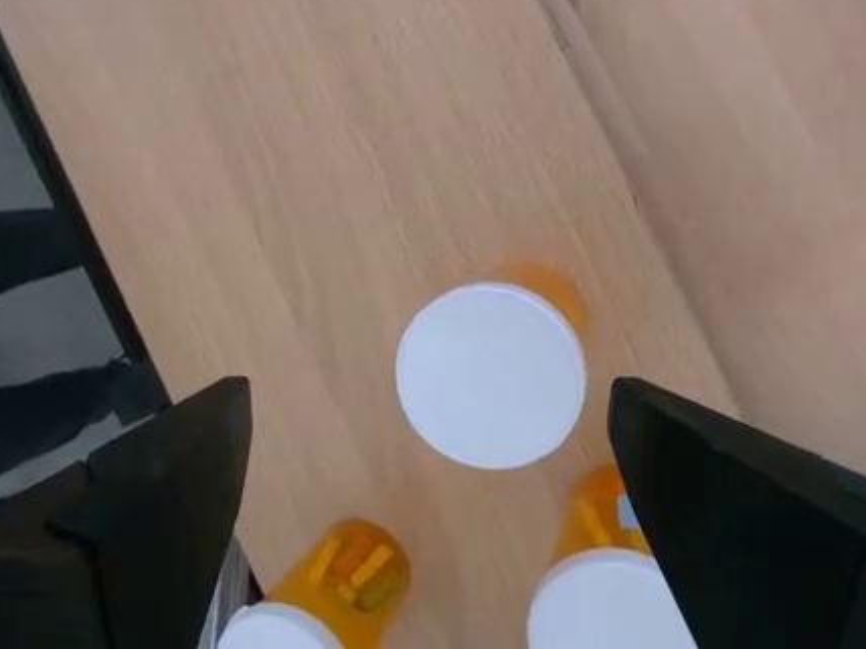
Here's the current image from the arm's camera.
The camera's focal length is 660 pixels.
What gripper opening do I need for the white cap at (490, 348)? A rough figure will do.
Around 0.04 m

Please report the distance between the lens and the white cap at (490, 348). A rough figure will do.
Around 0.15 m

